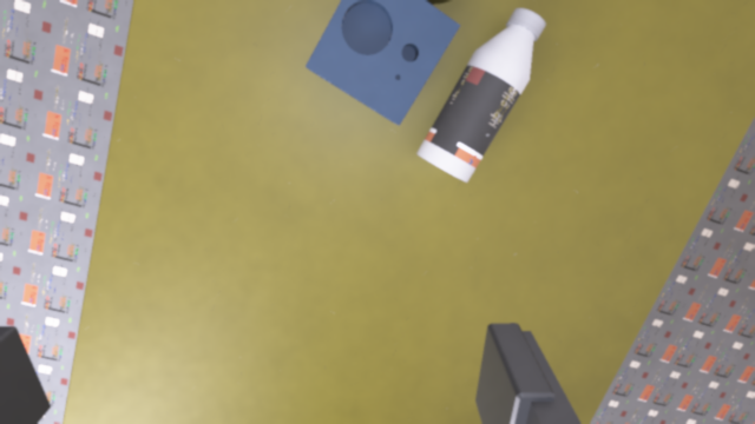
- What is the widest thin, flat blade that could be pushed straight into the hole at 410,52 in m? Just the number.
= 0.014
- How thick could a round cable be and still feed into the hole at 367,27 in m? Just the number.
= 0.041
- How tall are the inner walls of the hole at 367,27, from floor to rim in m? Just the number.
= 0.013
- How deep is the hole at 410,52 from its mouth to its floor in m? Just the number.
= 0.016
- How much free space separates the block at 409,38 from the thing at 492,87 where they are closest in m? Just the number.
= 0.027
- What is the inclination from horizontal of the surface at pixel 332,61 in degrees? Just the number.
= 0
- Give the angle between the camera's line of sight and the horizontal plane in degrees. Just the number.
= 74
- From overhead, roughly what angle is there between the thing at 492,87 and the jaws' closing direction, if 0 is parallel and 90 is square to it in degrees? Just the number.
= 62
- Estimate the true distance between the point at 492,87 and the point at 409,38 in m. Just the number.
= 0.080
